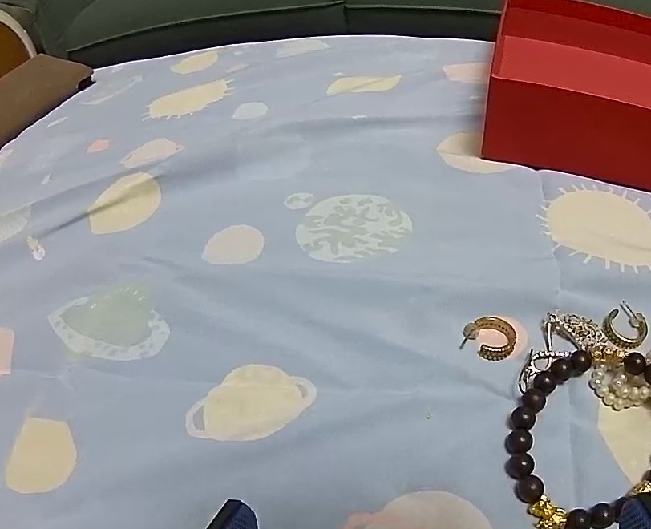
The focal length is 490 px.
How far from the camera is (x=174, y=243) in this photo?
23.8 centimetres

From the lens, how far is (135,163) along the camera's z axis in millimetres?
304

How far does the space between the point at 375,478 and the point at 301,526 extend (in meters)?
0.027

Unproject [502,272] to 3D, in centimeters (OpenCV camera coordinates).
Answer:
(7.1, 0.2, 19.2)

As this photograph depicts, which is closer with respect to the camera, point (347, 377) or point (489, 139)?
point (347, 377)

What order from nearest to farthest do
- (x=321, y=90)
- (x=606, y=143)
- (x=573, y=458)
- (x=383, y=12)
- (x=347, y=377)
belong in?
(x=573, y=458) → (x=347, y=377) → (x=606, y=143) → (x=321, y=90) → (x=383, y=12)

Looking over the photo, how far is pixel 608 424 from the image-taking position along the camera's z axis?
0.138 metres

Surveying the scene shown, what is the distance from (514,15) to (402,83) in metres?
0.159

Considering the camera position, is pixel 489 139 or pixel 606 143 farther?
pixel 489 139

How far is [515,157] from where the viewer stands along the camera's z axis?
244 millimetres

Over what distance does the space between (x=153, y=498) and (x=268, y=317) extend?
8.1 cm

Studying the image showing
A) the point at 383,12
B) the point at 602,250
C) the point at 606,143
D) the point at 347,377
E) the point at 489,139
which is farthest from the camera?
the point at 383,12

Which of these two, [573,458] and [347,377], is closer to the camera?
[573,458]

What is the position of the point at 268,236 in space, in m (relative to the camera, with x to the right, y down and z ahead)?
(-0.027, -0.014, 0.230)

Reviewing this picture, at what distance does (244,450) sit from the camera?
0.153 meters

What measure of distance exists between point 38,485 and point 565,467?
0.189 metres

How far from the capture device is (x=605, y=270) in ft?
0.611

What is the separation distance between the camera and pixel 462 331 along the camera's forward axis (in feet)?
0.571

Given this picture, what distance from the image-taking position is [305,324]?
18.8 cm

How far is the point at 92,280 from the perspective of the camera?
0.753 feet

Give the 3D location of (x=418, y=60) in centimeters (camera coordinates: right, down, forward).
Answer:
(6.4, -16.3, 36.6)

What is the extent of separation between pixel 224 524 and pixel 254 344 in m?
0.091

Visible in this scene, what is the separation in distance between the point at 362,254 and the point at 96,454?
13.3cm
